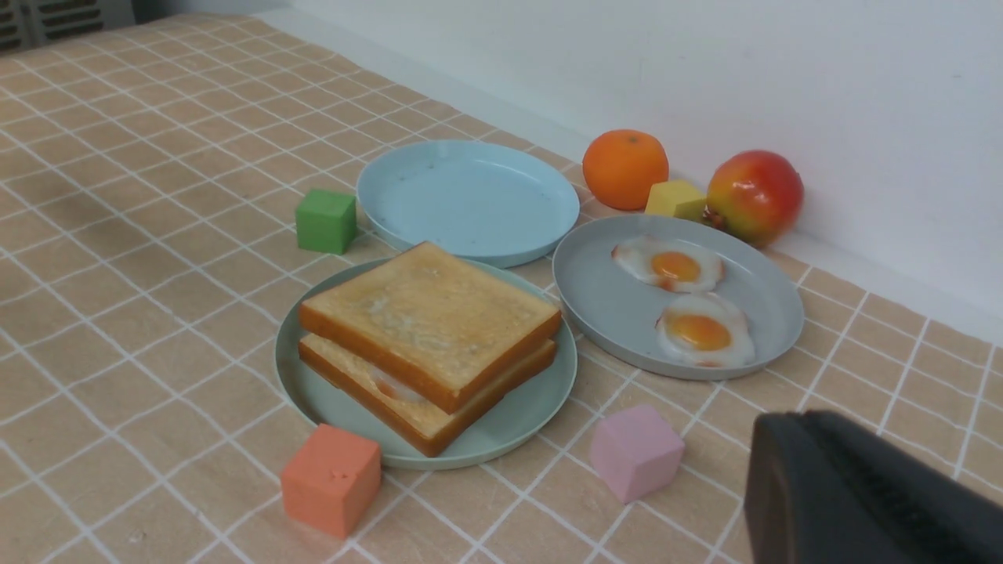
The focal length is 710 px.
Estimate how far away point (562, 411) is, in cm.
43.9
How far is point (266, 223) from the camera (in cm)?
56.1
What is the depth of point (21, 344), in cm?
43.2
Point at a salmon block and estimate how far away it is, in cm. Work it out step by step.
Position in the image: (329, 476)
Endpoints: (311, 525), (350, 433)
Size in the image = √((350 - 311)² + (525 - 433)²) = 100 px
True size ≈ 4.8 cm
Depth = focal length × true size / size in the image = 710 × 4.8 / 100 = 34.1 cm
